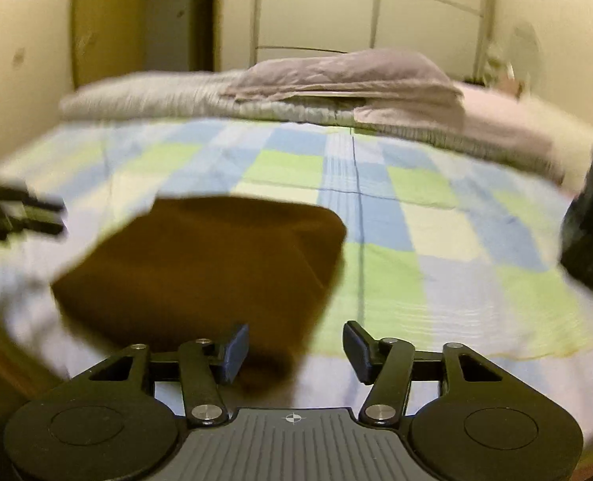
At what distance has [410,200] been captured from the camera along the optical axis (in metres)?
0.464

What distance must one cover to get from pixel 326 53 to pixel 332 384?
216.2 centimetres

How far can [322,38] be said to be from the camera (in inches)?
67.88

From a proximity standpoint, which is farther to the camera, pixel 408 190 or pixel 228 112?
pixel 228 112

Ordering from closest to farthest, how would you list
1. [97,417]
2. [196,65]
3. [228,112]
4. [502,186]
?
1. [97,417]
2. [502,186]
3. [228,112]
4. [196,65]

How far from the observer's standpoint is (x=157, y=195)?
0.430 meters

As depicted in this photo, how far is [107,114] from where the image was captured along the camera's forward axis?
0.803 metres

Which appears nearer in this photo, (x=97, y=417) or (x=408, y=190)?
(x=97, y=417)

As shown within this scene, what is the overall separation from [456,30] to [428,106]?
5.140ft

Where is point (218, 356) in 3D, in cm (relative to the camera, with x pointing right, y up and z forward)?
(-2.6, -3.8, 8.8)

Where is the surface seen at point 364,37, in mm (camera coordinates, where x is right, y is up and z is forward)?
(476, 1439, 1660)

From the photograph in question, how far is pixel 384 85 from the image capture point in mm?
673

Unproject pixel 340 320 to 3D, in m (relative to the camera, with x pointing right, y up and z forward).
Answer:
(0.040, -0.073, 0.256)

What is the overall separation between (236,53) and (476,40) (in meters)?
1.791

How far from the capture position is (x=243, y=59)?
1.911 m

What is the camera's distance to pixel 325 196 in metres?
0.453

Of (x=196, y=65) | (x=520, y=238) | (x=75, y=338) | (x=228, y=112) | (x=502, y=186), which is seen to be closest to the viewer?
(x=75, y=338)

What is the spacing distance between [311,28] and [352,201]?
1919 millimetres

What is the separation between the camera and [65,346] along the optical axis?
0.197 m

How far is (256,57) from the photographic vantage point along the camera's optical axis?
188.5 centimetres

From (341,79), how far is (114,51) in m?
1.989

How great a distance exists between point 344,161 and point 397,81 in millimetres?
319

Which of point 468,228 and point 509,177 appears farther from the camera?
point 509,177
